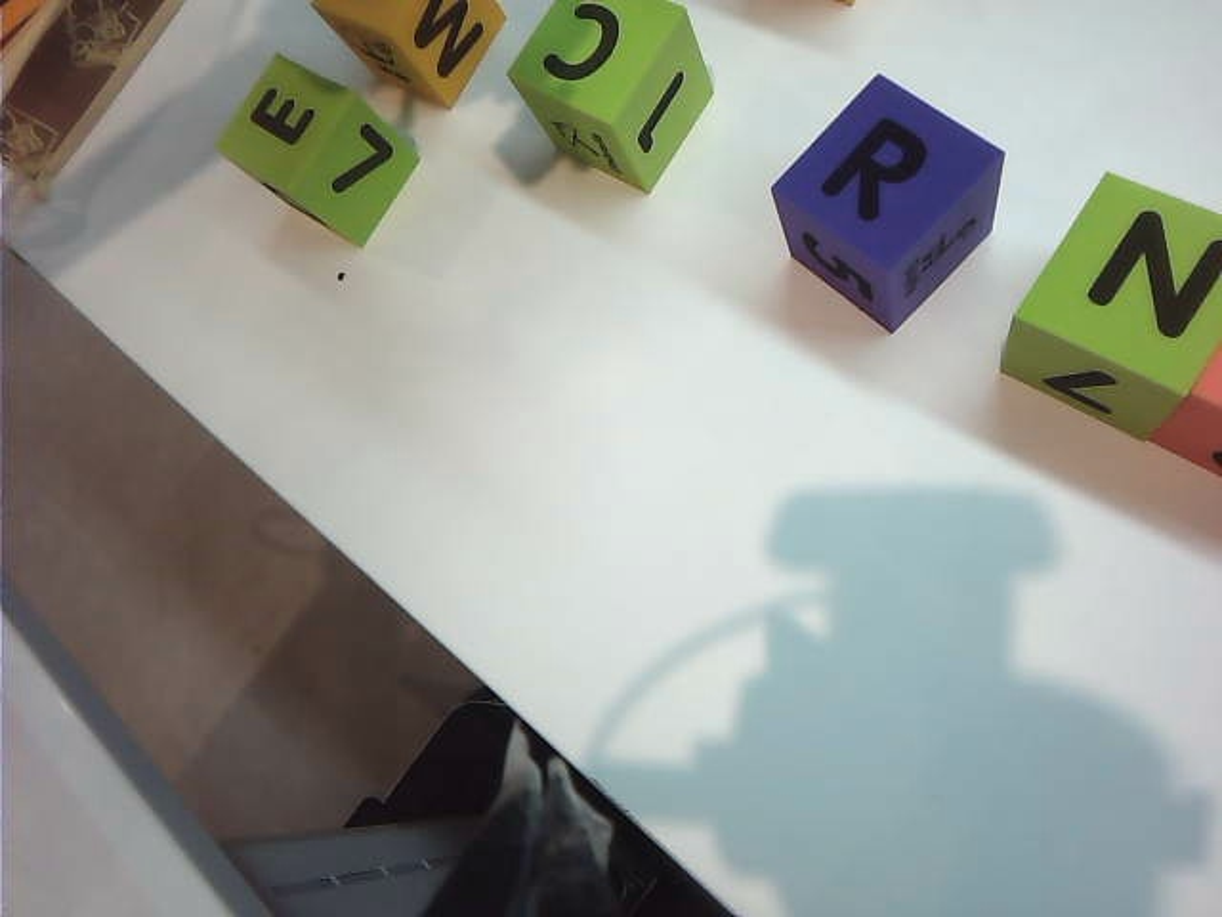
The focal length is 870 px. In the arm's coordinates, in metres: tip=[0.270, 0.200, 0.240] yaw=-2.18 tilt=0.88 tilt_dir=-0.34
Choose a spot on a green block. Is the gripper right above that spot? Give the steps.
Green block: pixel (1117, 325)
Spot straight below the gripper: (795, 745)
Error right in the image ≈ 0.099 m
Error up in the image ≈ 0.115 m
Image right, in the arm's axes = (cos(yaw), sin(yaw)) = (cos(-2.18), sin(-2.18)) = (-0.572, -0.820)
Image up, in the arm's axes = (-sin(yaw), cos(yaw)) = (0.820, -0.572)
Move = error right * image right + error up * image up = 0.099 * (-0.572, -0.820) + 0.115 * (0.820, -0.572) = (0.038, -0.147) m
Goal = tip + move = (0.270, 0.200) + (0.038, -0.147) = (0.308, 0.053) m
Length of the move = sqrt(0.038^2 + (-0.147)^2) = 0.152 m
Lined up (within 0.02 m)? 0.152 >= 0.02, so no
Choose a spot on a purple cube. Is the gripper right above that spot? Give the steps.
Purple cube: pixel (888, 199)
Spot straight below the gripper: (795, 745)
Error right in the image ≈ 0.041 m
Error up in the image ≈ 0.164 m
Image right, in the arm's axes = (cos(yaw), sin(yaw)) = (cos(-2.18), sin(-2.18)) = (-0.572, -0.820)
Image up, in the arm's axes = (-sin(yaw), cos(yaw)) = (0.820, -0.572)
Move = error right * image right + error up * image up = 0.041 * (-0.572, -0.820) + 0.164 * (0.820, -0.572) = (0.111, -0.127) m
Goal = tip + move = (0.270, 0.200) + (0.111, -0.127) = (0.381, 0.073) m
Length of the move = sqrt(0.111^2 + (-0.127)^2) = 0.169 m
Lined up (within 0.02 m)? 0.169 >= 0.02, so no
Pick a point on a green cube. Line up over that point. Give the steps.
Green cube: pixel (302, 134)
Spot straight below the gripper: (795, 745)
Error right in the image ≈ -0.184 m
Error up in the image ≈ 0.232 m
Image right, in the arm's axes = (cos(yaw), sin(yaw)) = (cos(-2.18), sin(-2.18)) = (-0.572, -0.820)
Image up, in the arm's axes = (-sin(yaw), cos(yaw)) = (0.820, -0.572)
Move = error right * image right + error up * image up = -0.184 * (-0.572, -0.820) + 0.232 * (0.820, -0.572) = (0.295, 0.018) m
Goal = tip + move = (0.270, 0.200) + (0.295, 0.018) = (0.565, 0.218) m
Length of the move = sqrt(0.295^2 + 0.018^2) = 0.296 m
Lined up to begin with (within 0.02 m)? 0.296 >= 0.02, so no
